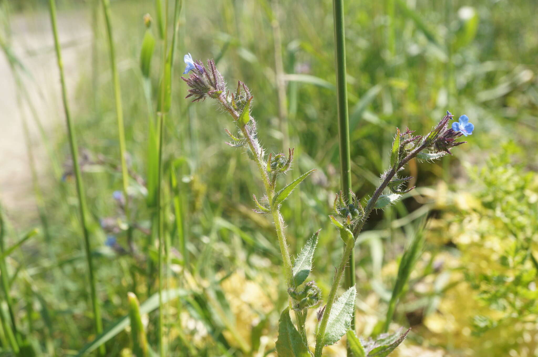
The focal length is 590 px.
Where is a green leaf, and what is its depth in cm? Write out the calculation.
Pixel: (127, 320)
Edges: (76, 355), (182, 289)
Apparent size = sqrt((182 - 76)**2 + (355 - 289)**2) = 125 px
Real size ~ 6.5 cm
Depth = focal length * real size / apparent size = 590 * 6.5 / 125 = 30.7 cm
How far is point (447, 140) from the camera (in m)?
0.210
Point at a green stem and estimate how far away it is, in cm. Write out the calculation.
Pixel: (275, 215)
Edges: (225, 104), (307, 342)
Apparent size = sqrt((307 - 225)**2 + (342 - 104)**2) = 252 px
Real size ~ 9.5 cm
Depth = focal length * real size / apparent size = 590 * 9.5 / 252 = 22.2 cm
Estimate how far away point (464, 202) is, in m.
0.379
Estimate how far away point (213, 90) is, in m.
0.218
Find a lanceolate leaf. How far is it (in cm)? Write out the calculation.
Pixel: (340, 317)
Edges: (328, 345), (353, 285)
Apparent size = sqrt((353 - 328)**2 + (345 - 285)**2) = 65 px
Real size ~ 2.4 cm
Depth = focal length * real size / apparent size = 590 * 2.4 / 65 = 21.8 cm
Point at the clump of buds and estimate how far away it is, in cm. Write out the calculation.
Pixel: (204, 80)
Edges: (185, 56), (224, 99)
Apparent size = sqrt((224 - 185)**2 + (99 - 56)**2) = 58 px
Real size ~ 2.2 cm
Depth = focal length * real size / apparent size = 590 * 2.2 / 58 = 22.4 cm
